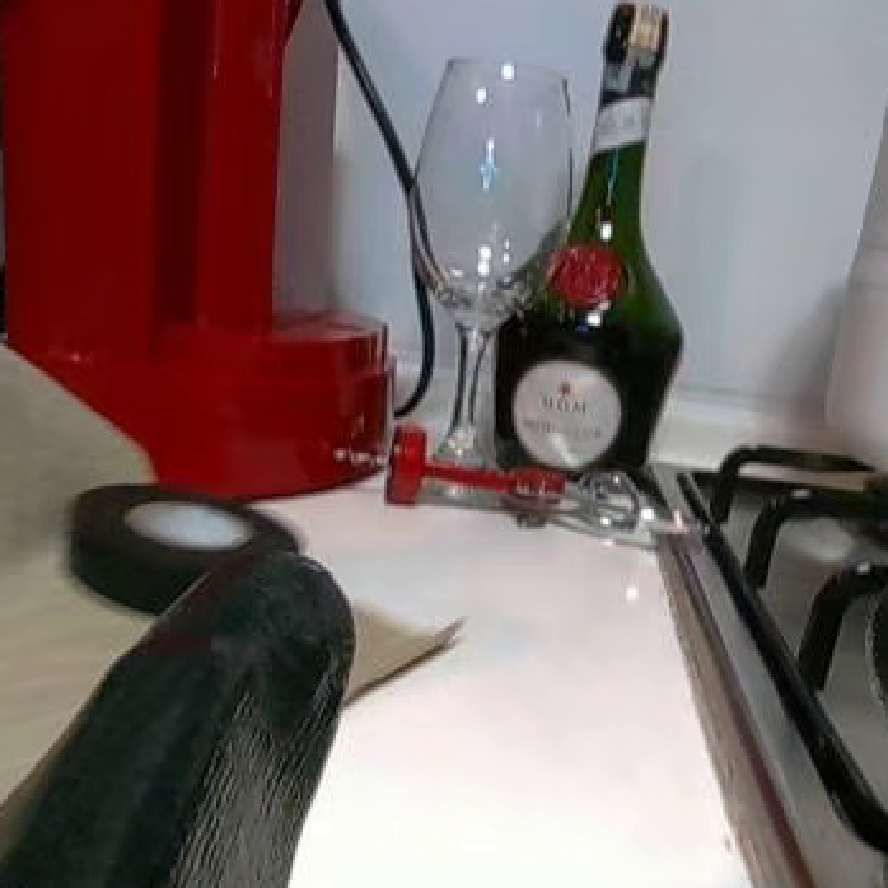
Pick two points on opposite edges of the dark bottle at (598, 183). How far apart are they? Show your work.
True size ≈ 21.4 cm
Endpoints: (581, 470), (608, 28)
Size in the image = √((608 − 581)² + (470 − 28)²) = 443 px
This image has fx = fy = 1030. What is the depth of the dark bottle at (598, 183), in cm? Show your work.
Distance from the camera = focal length × true size ÷ size in the image = 1030 × 21.4 ÷ 443 = 49.8 cm
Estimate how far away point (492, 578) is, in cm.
38.3
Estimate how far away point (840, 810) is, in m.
0.223
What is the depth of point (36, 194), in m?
0.401
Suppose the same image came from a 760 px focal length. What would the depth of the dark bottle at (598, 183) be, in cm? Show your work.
Distance from the camera = focal length × true size ÷ size in the image = 760 × 21.4 ÷ 443 = 36.7 cm
